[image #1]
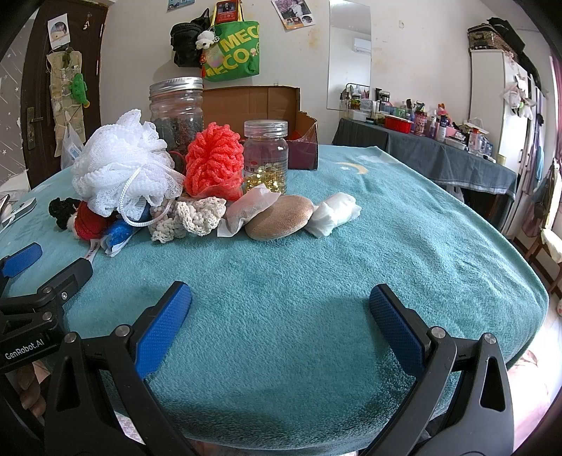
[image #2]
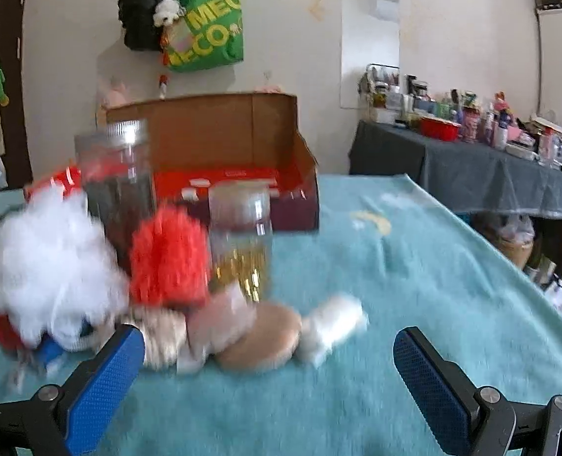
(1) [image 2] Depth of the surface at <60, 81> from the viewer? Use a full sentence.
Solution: The camera sees the surface at <60, 81> at a depth of 116.8 centimeters.
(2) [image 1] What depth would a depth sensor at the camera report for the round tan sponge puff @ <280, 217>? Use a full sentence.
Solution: From the lens, the round tan sponge puff @ <280, 217> is about 14.8 centimeters away.
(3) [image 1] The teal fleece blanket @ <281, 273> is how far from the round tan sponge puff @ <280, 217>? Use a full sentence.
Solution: The Euclidean distance from the round tan sponge puff @ <280, 217> to the teal fleece blanket @ <281, 273> measures 4.0 centimeters.
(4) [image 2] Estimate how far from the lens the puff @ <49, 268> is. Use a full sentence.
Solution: The camera sees the puff @ <49, 268> at a depth of 11.9 centimeters.
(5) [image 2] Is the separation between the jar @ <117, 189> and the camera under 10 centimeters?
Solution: No
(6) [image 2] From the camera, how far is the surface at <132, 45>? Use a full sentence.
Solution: The surface at <132, 45> sits 104.8 centimeters from the camera.
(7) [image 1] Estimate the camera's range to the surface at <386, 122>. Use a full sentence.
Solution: The surface at <386, 122> has a depth from the camera of 98.7 centimeters.
